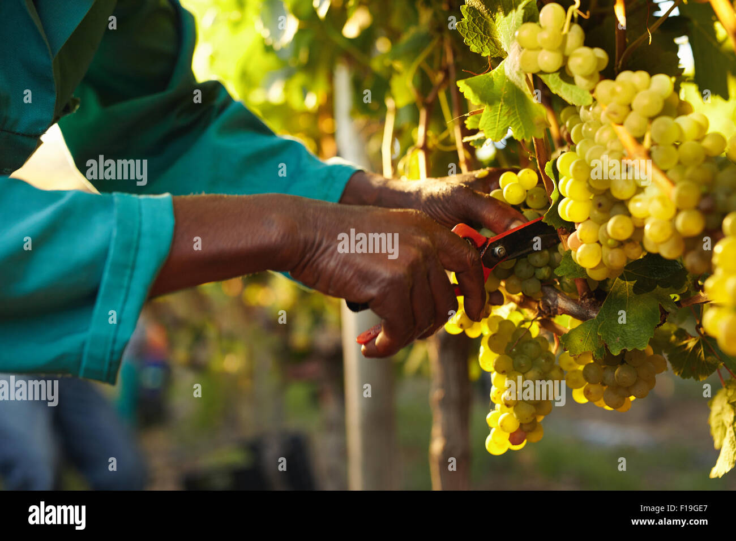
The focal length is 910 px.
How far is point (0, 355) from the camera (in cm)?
65.8
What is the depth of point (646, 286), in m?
0.67
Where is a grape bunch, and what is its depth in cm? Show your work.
Pixel: (517, 368)
Opposite edges: (517, 449), (518, 312)
Size in the image = sqrt((518 - 517)**2 + (449 - 312)**2) = 137 px
Physical size ~ 11.3 cm
Distance from the camera = focal length * physical size / size in the image = 910 * 11.3 / 137 = 75.1 cm
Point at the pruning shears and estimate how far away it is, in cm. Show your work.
Pixel: (488, 254)
Opposite edges: (356, 338), (551, 226)
Size in the image = sqrt((551 - 356)**2 + (338 - 226)**2) = 225 px
Physical size ~ 18.1 cm
Distance from the camera = focal length * physical size / size in the image = 910 * 18.1 / 225 = 73.2 cm
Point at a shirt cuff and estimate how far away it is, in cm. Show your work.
Pixel: (127, 278)
Opposite edges: (95, 378), (152, 196)
Size in the image = sqrt((152 - 95)**2 + (378 - 196)**2) = 191 px
Physical size ~ 13.7 cm
Distance from the camera = focal length * physical size / size in the image = 910 * 13.7 / 191 = 65.3 cm
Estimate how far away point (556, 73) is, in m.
0.64
